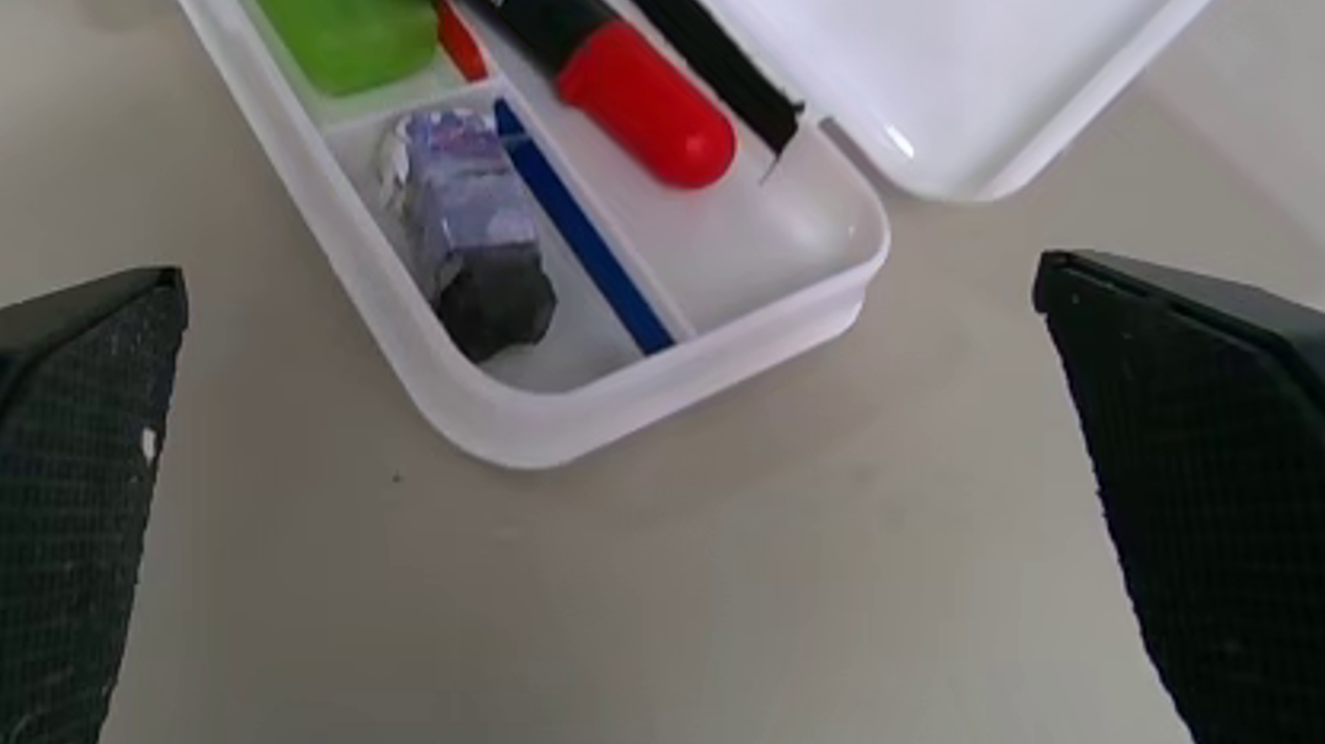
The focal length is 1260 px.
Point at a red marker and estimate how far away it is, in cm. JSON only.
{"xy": [643, 103], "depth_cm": 21.7}
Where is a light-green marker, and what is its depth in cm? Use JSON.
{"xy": [324, 11], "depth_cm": 21.3}
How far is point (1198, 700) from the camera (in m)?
0.08
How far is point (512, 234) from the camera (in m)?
0.19
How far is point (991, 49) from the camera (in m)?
0.20
